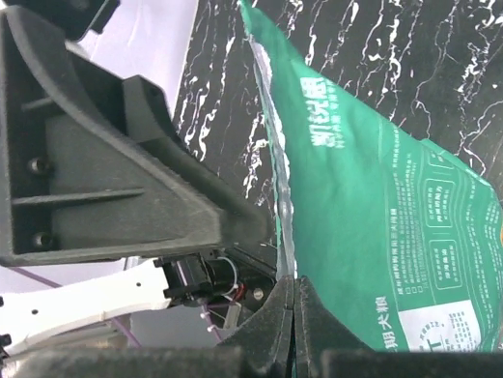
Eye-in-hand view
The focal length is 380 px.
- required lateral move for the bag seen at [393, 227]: right
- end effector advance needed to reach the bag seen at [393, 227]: 4.2 cm
